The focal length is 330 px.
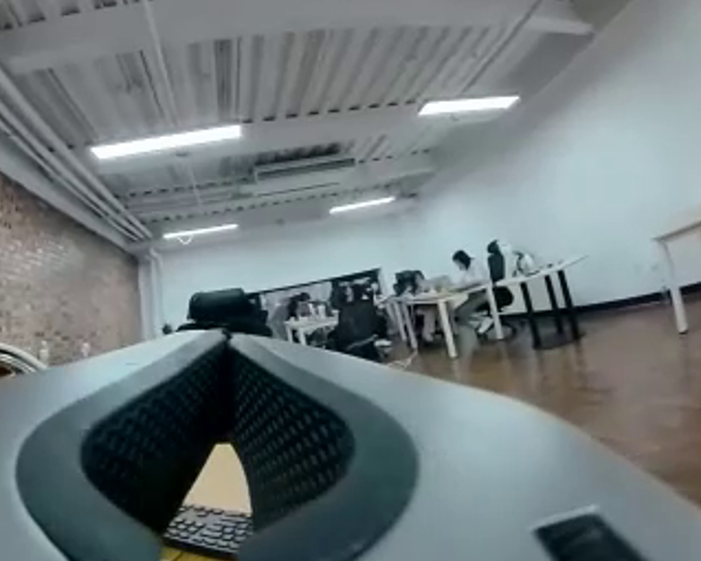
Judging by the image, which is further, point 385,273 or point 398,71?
point 385,273

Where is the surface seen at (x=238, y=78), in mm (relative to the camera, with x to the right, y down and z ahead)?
(-840, -1619, 2238)

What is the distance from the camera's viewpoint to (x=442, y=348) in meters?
4.565

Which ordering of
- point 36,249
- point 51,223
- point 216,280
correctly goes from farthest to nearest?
1. point 216,280
2. point 51,223
3. point 36,249

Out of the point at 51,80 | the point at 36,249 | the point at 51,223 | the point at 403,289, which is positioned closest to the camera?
the point at 51,80

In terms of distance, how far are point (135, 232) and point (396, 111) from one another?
393.1cm

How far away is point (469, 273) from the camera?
450.2 centimetres

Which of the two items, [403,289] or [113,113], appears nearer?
[113,113]

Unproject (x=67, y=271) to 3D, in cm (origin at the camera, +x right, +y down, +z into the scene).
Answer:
(-284.8, 11.1, 267.8)

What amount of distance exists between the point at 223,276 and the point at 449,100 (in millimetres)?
3707

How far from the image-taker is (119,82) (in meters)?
1.758

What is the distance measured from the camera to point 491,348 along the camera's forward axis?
13.046 ft

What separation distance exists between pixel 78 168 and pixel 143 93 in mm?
940

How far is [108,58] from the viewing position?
149.4 centimetres

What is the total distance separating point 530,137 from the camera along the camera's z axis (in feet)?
12.408

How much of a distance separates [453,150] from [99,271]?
5.275m

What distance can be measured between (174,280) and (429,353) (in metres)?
3.611

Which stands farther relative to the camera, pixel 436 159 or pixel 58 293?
pixel 436 159

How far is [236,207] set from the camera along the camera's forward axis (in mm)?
4449

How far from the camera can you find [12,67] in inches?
37.62

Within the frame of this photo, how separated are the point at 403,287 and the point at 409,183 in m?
1.612

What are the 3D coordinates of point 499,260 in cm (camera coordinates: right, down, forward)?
(192.1, -18.1, 447.3)

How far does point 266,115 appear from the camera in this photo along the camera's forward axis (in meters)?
2.935
